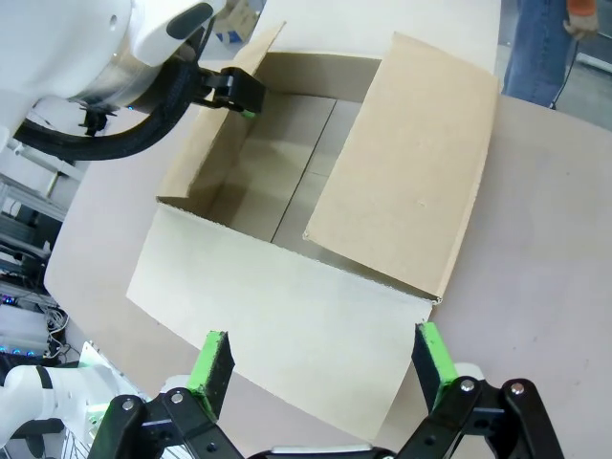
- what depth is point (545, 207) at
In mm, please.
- I'd estimate 317 mm.
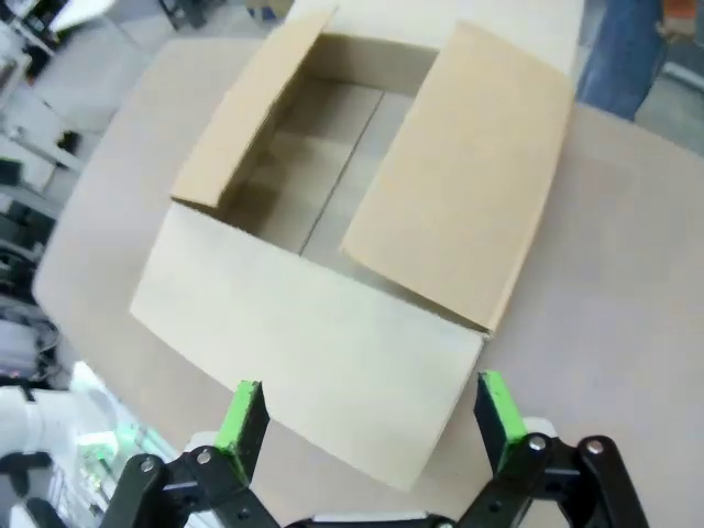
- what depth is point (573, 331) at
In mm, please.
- I'd estimate 323 mm.
